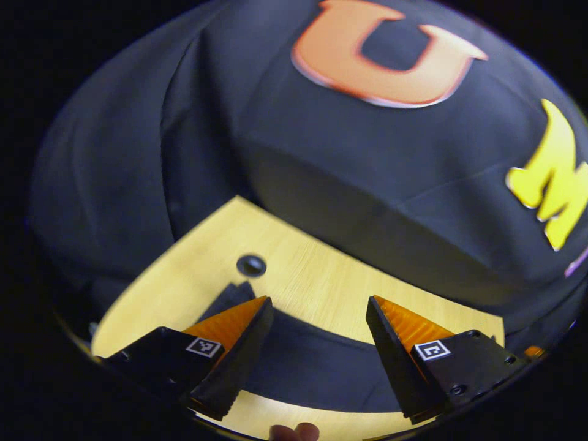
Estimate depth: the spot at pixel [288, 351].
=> about 0.221 m
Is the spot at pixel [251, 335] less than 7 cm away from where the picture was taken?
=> no
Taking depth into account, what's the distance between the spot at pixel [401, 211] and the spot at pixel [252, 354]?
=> about 0.303 m
